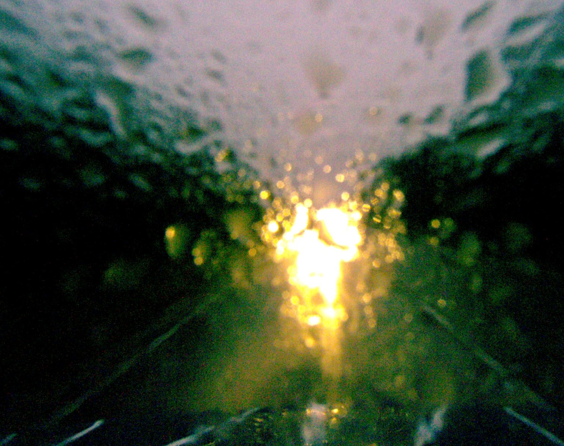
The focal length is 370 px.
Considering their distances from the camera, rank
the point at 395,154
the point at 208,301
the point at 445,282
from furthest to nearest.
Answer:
1. the point at 395,154
2. the point at 445,282
3. the point at 208,301

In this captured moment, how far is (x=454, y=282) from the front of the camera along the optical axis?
8.50 meters

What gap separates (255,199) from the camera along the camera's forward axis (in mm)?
47712

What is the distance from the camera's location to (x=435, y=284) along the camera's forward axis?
8.54 meters

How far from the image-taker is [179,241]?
20690mm

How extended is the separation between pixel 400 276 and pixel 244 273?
16.0 feet

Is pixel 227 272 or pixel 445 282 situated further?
pixel 227 272

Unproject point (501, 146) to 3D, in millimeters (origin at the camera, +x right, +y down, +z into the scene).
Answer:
(13439, -4680, 21293)

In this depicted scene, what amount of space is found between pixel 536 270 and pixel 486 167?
55.5 ft

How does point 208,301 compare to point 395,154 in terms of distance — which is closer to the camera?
point 208,301

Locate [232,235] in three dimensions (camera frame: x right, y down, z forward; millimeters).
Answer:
(-3837, 961, 29472)

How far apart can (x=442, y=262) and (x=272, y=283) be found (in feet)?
20.2

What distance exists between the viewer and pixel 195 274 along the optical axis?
11.6 meters

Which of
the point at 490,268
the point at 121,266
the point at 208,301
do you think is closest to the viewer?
the point at 208,301

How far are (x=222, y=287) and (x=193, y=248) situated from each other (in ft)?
49.7

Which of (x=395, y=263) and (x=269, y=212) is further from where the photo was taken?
(x=269, y=212)

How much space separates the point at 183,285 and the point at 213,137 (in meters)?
42.5

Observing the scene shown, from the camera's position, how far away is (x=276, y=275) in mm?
10819

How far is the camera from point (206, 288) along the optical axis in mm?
9531

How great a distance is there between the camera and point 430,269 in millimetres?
10653

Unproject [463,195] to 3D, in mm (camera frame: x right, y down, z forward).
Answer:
(14395, -2153, 27876)

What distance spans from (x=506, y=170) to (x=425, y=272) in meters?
17.9

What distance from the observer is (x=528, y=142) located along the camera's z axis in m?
20.7
